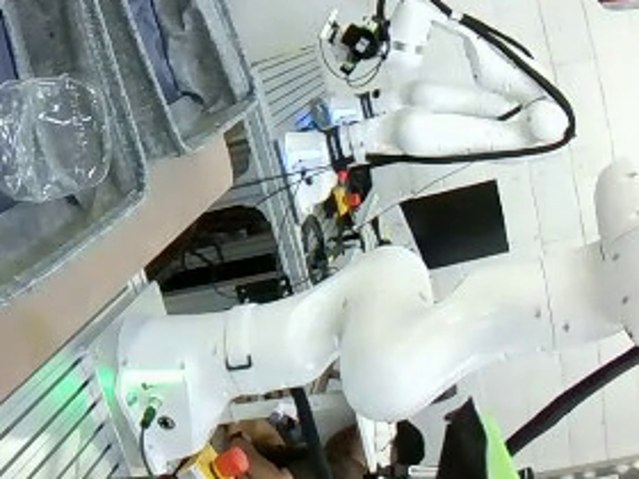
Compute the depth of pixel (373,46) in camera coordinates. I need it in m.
Depth: 1.938m.

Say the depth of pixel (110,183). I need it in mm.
695mm, roughly.

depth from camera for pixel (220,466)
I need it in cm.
Maybe 110.8cm.

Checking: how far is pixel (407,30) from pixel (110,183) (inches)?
I'd say 56.5in.

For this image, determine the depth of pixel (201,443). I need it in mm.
Roughly 1053mm.

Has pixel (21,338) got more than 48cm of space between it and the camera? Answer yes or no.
Yes

